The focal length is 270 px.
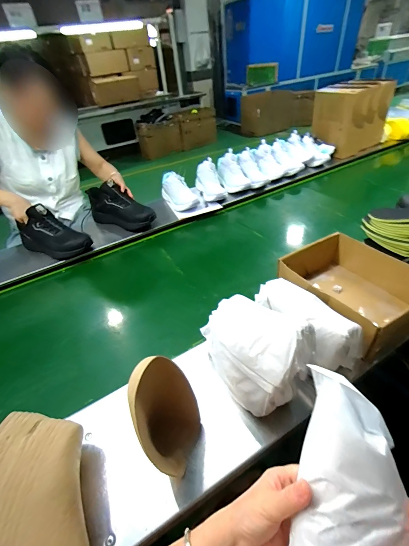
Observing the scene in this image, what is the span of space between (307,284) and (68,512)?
0.55 meters

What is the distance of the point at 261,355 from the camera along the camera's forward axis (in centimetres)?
41.1

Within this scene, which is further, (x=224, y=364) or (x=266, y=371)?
(x=224, y=364)

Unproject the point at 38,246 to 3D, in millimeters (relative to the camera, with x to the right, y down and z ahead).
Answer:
(-565, -91, 909)

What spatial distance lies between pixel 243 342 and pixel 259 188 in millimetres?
909

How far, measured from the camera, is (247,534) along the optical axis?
0.922 feet

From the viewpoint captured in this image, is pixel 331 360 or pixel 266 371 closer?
pixel 266 371

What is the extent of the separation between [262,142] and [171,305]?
0.90 m

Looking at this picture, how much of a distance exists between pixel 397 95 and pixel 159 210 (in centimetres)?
166.7

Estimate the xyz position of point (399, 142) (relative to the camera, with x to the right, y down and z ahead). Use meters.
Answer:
(1.084, -0.721, 1.479)

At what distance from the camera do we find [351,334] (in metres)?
0.43

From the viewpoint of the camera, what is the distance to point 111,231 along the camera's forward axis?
1.10m

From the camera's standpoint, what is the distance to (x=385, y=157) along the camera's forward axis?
1484 millimetres

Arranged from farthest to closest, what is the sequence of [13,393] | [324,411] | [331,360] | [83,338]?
[83,338] → [13,393] → [331,360] → [324,411]

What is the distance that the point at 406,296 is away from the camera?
0.60 meters

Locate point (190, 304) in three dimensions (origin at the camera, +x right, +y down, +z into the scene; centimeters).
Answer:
(-3.9, 8.8, 75.0)

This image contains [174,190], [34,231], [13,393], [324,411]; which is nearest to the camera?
[324,411]

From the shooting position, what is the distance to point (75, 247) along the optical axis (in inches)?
35.37

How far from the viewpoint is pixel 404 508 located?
0.25 m

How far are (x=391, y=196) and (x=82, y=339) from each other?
3.957 feet

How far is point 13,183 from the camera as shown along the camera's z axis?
3.380 ft

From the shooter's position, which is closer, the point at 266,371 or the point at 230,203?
the point at 266,371

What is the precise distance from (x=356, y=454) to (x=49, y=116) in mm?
1194
